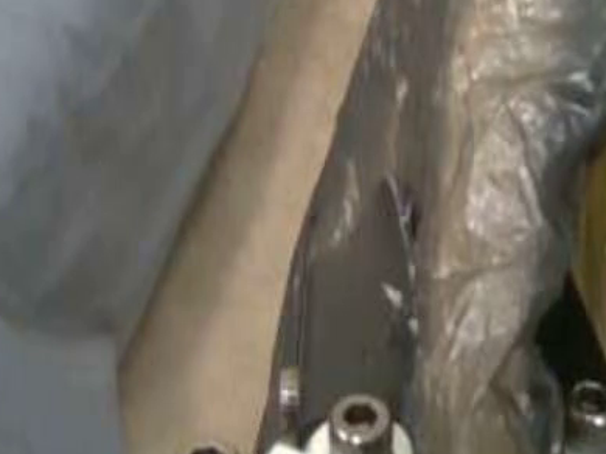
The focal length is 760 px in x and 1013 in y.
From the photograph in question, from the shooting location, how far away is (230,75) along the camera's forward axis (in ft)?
2.407

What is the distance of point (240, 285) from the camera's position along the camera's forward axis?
751 millimetres

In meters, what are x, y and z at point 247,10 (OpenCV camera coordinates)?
(-0.053, -0.159, 0.762)

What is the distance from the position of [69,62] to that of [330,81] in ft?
1.505

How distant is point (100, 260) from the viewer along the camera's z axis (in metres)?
0.542

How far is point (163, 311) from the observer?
74.4 cm

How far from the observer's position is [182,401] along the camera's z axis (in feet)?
2.235

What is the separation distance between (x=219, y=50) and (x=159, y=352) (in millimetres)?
215

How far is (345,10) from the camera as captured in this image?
3.313 ft

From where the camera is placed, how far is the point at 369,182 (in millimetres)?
139

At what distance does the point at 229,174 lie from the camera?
848 mm

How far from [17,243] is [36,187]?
0.030 m

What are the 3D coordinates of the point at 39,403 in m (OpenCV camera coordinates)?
(-0.156, 0.079, 0.460)

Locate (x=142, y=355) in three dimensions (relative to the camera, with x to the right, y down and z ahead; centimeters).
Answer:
(-14.8, 9.0, 71.5)

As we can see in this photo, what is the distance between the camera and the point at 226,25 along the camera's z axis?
2.326ft

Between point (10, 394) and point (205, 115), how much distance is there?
0.297m
